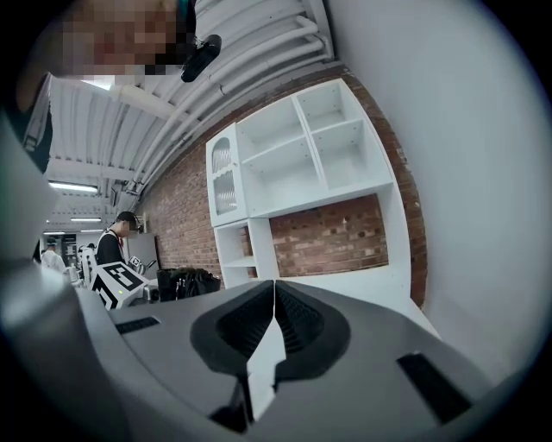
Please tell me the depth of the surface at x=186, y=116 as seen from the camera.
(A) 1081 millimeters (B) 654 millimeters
(A) 1081 millimeters
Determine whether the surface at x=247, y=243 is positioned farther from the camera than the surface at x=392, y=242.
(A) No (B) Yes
(B) Yes
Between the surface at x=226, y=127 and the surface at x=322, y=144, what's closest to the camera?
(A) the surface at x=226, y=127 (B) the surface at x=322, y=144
(B) the surface at x=322, y=144
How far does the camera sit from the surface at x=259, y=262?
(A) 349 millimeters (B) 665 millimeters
(B) 665 millimeters
